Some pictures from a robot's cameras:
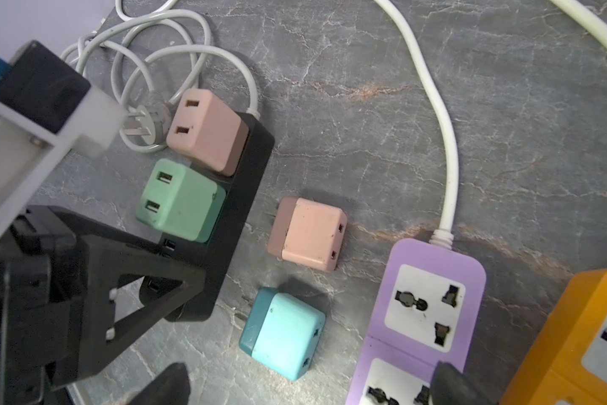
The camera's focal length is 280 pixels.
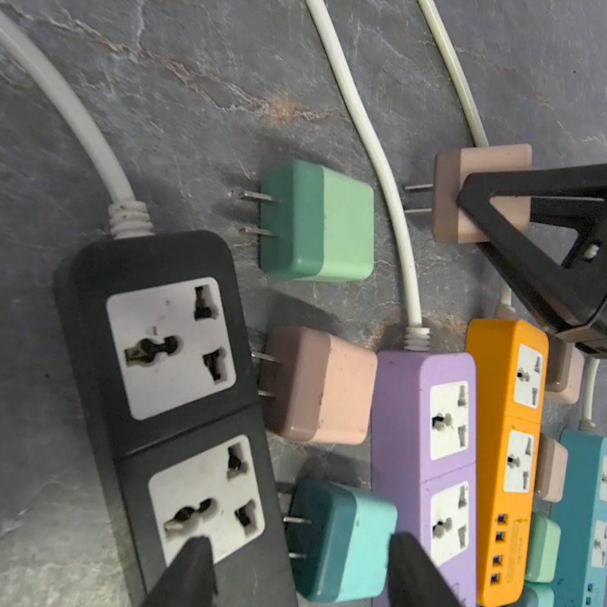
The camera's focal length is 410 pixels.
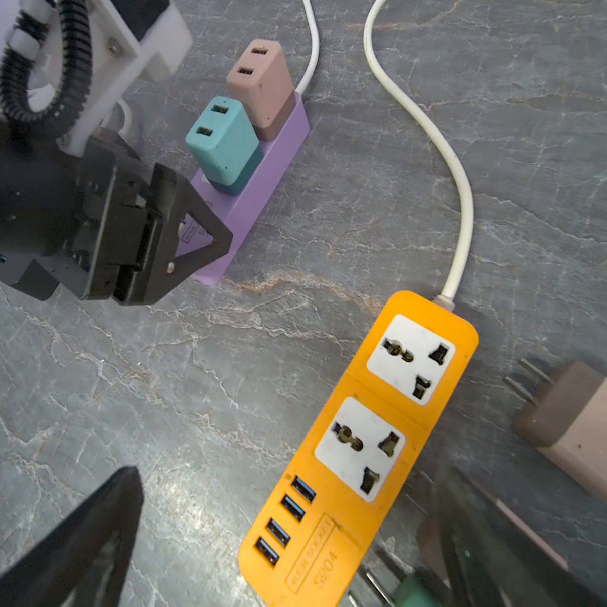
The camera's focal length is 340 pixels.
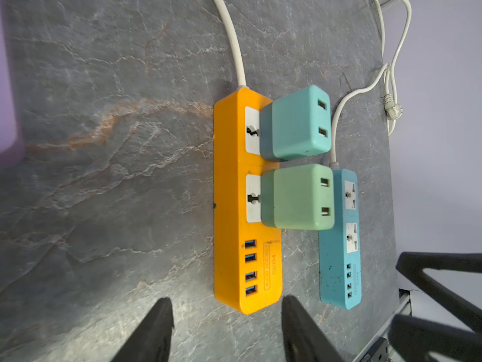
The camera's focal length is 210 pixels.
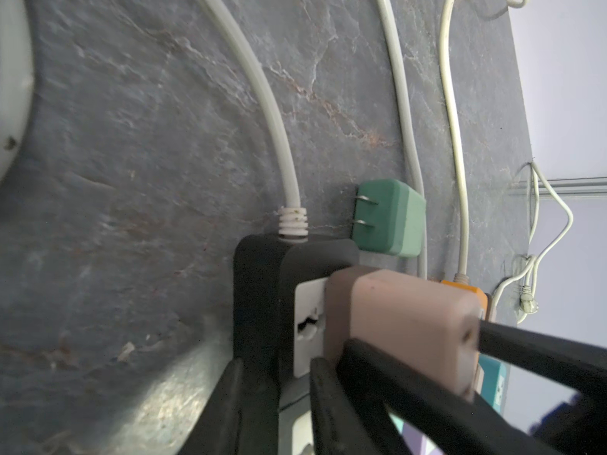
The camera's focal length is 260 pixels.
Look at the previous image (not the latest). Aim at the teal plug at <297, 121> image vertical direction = up
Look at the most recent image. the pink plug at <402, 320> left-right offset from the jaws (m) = right: 0.041
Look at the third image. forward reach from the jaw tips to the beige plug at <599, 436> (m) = 0.043
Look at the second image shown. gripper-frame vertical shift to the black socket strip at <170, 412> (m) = up: 0.012
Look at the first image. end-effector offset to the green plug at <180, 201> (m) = left: 0.077, up: 0.016, forward: 0.100
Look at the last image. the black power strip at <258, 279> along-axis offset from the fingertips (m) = 0.019
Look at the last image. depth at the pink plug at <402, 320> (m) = 0.081
